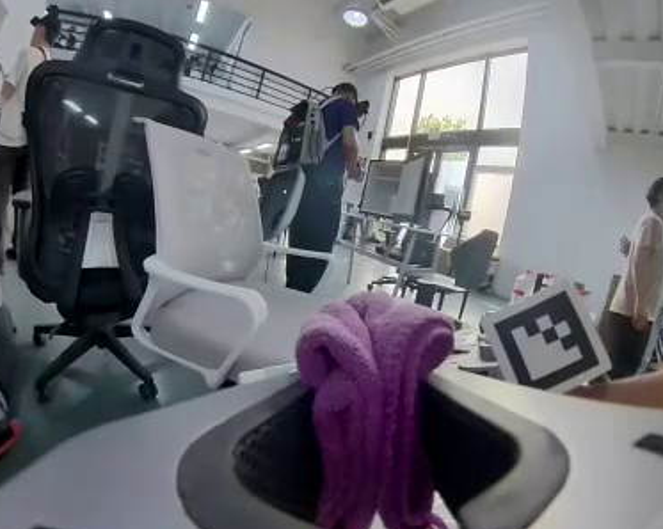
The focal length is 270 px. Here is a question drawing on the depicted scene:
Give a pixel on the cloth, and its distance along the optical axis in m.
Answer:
[374, 393], 0.078 m

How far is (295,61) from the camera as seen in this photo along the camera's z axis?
5.180m

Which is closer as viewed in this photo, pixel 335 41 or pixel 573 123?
pixel 573 123

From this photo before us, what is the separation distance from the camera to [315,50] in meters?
5.177

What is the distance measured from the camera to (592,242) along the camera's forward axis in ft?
8.739

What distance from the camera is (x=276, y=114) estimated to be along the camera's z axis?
17.268ft

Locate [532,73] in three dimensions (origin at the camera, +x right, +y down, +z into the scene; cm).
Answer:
(310.3, -298.1, 291.4)

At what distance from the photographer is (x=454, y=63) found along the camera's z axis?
4.218 m

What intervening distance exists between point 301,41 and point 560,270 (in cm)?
686.7

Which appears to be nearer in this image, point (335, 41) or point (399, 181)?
point (399, 181)

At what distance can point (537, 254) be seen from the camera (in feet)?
10.886

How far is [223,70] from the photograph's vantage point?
453.7 cm

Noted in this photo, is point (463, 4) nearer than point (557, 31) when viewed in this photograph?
No

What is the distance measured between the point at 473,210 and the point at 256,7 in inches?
245.21

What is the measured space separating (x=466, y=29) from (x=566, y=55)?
5.907 feet

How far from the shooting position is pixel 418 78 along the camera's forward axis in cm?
493.2

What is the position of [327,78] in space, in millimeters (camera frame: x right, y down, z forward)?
(-171, -4446, 5610)

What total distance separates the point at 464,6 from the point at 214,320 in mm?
5988
